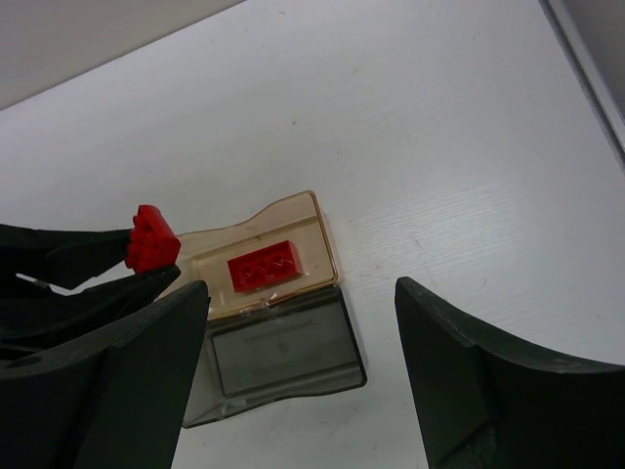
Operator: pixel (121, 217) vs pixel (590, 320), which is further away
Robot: Pixel (121, 217).
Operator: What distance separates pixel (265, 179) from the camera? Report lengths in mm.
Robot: 404 mm.
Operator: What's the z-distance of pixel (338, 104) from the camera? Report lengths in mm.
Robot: 400 mm.
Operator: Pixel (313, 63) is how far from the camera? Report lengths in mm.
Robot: 414 mm.
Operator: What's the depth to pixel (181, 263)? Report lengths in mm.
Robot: 408 mm.
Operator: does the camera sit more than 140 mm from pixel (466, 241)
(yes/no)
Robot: Yes.
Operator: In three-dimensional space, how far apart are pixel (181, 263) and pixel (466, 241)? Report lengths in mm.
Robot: 286 mm.
